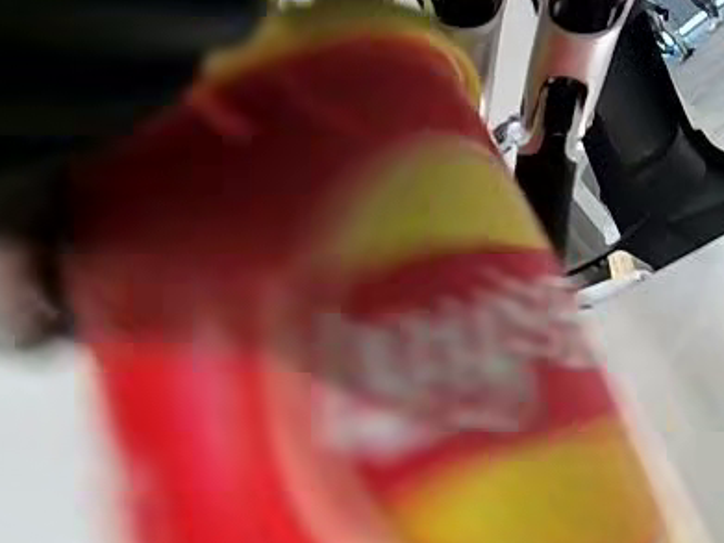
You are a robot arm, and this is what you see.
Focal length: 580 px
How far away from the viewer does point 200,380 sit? 0.062 m
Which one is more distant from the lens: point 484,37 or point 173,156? point 484,37
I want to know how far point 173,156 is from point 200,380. 0.025 m
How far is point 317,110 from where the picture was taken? 0.068 m
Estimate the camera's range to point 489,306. 0.063 m
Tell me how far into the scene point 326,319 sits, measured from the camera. 0.062 m
